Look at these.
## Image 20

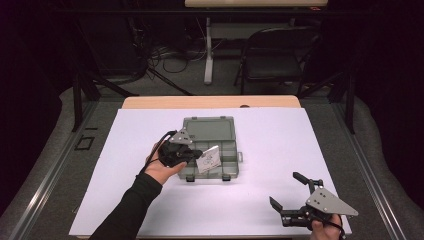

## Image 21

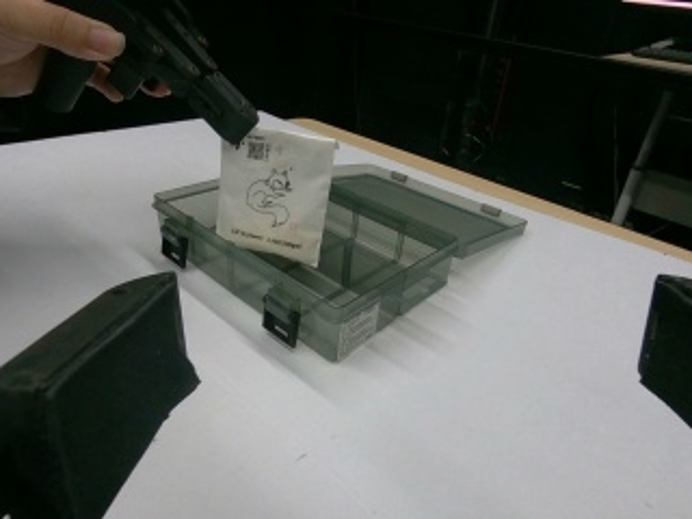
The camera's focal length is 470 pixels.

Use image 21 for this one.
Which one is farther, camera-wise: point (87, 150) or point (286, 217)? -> Point (87, 150).
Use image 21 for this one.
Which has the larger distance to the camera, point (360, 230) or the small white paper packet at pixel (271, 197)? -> Point (360, 230).
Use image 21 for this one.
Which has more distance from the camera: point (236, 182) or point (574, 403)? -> Point (236, 182).
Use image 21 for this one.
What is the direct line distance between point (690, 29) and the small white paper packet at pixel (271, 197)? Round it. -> Approx. 190 centimeters.
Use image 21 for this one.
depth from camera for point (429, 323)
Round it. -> Approx. 32 centimeters.
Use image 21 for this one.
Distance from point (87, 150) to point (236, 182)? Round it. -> Approx. 33 centimeters.
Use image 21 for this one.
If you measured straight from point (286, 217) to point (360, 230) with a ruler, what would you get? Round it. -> Approx. 11 centimeters.
